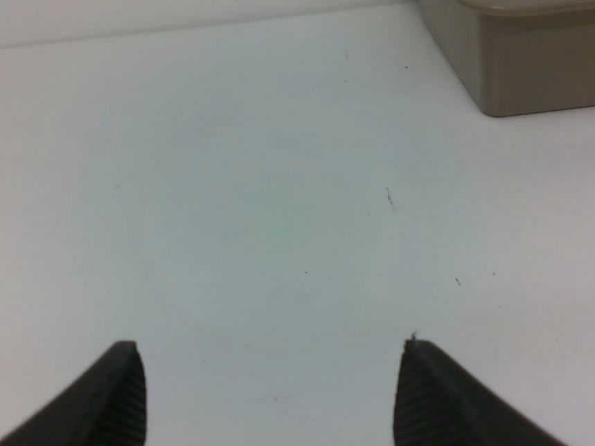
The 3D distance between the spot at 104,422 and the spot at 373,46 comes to 456 mm.
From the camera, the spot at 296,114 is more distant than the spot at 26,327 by 136 mm.
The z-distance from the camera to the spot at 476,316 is 297 mm.
